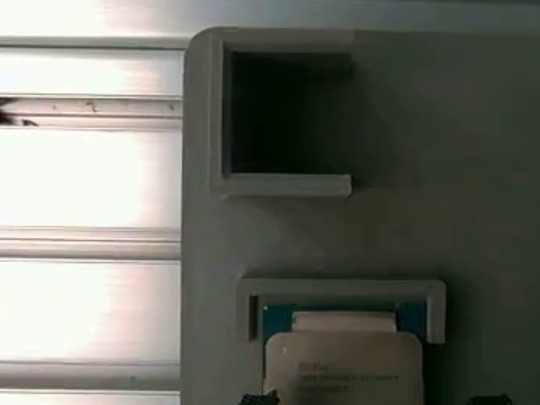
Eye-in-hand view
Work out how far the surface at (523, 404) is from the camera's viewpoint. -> 17.9 centimeters.
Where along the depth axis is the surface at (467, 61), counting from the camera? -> 17.4 centimeters.
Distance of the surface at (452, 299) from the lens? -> 17.8 centimeters.
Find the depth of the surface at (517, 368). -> 17.8 centimeters.
